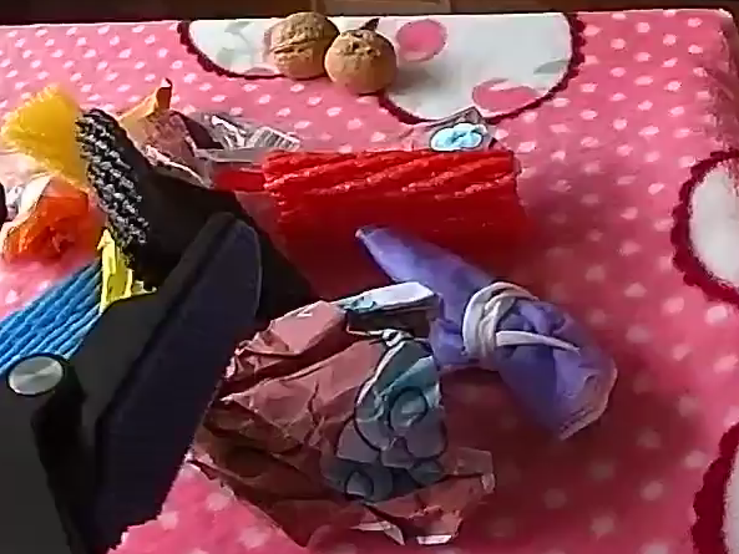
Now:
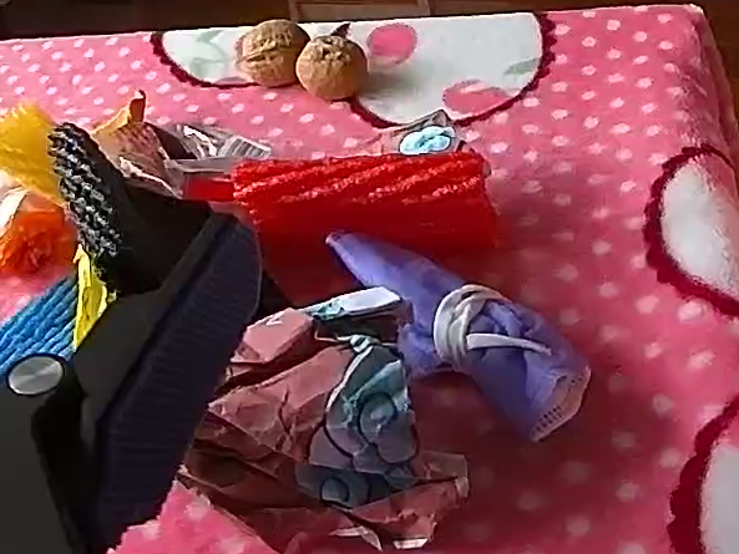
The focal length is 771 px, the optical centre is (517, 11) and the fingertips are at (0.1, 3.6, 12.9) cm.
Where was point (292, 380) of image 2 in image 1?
[322, 372]
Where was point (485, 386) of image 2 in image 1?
[513, 384]
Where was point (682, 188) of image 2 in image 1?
[710, 192]
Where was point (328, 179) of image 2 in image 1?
[361, 173]
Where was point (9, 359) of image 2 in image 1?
[26, 346]
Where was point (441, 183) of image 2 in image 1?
[474, 180]
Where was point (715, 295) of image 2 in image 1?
out of view
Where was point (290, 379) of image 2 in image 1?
[321, 371]
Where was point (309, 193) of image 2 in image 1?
[341, 186]
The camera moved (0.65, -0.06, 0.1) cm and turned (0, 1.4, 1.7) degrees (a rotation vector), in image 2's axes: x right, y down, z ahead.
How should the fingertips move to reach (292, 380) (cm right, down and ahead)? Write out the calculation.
In image 1: (322, 372)
Lens distortion: too large to triangulate
Estimated depth ≈ 17.6 cm
Right of the camera ≈ -5.8 cm
Down from the camera ≈ 9.5 cm
Offset = (right, down, depth) - fingertips = (-5.8, 9.5, 17.6) - (0.1, 3.6, 12.9) = (-5.9, 5.9, 4.7) cm
Is that point where the fingertips would close? no
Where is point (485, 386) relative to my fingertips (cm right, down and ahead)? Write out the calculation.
In image 1: (513, 384)
Lens distortion: too large to triangulate
Estimated depth ≈ 20.4 cm
Right of the camera ≈ -0.9 cm
Down from the camera ≈ 10.9 cm
Offset = (right, down, depth) - fingertips = (-0.9, 10.9, 20.4) - (0.1, 3.6, 12.9) = (-1.0, 7.3, 7.5) cm
Is that point where the fingertips would close? no
